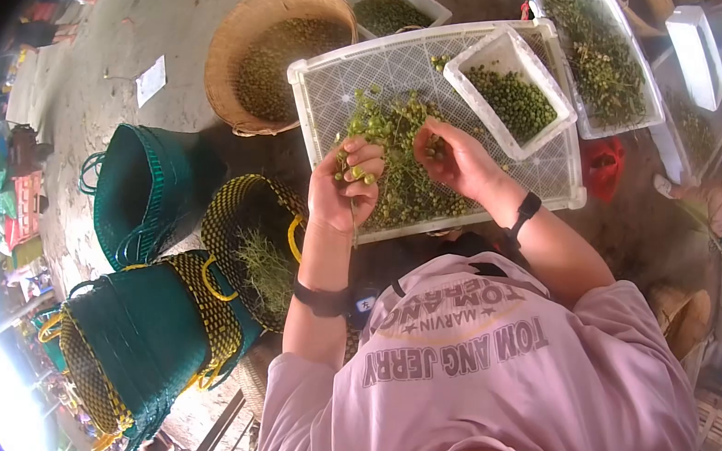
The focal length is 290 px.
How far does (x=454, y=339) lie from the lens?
22.1 cm

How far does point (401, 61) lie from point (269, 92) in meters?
0.591

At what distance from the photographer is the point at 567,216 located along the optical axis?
44.22 inches

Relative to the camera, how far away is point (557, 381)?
5.64 inches

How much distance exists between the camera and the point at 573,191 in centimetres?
70.6

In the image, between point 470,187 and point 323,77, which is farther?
point 323,77

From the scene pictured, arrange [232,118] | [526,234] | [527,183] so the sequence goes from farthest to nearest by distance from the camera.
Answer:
[232,118], [527,183], [526,234]

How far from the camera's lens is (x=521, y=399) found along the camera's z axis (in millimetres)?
152

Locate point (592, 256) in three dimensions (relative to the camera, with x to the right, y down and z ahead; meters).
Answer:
(0.292, 0.035, 0.271)

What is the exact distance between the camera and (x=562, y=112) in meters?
0.594

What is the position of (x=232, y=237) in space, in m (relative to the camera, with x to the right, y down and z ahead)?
(-0.644, 0.052, 1.322)

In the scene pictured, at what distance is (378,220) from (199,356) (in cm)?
88.4

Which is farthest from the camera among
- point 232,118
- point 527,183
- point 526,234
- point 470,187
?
point 232,118

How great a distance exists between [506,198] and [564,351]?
0.218 metres

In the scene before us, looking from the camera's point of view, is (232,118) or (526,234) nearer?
(526,234)

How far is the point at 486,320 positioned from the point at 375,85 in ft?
2.511

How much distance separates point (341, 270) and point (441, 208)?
540 millimetres

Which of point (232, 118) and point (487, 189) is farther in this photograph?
point (232, 118)

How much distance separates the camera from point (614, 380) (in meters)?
0.125

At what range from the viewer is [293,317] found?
376 millimetres

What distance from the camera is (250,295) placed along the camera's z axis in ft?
4.014

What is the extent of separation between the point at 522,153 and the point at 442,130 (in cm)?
45.5

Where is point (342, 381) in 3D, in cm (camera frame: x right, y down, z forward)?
(-1.9, 13.9, 22.8)
